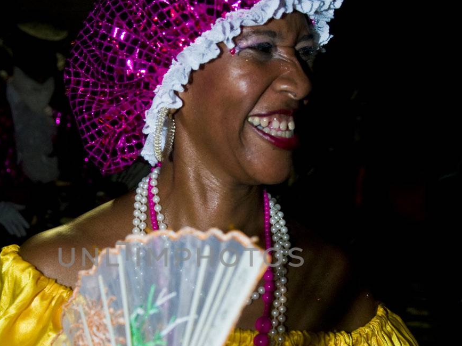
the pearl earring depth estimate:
126 centimetres
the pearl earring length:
6 centimetres
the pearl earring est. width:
2 centimetres
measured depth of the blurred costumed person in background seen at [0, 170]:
268 centimetres
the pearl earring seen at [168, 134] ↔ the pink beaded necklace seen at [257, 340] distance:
25 centimetres
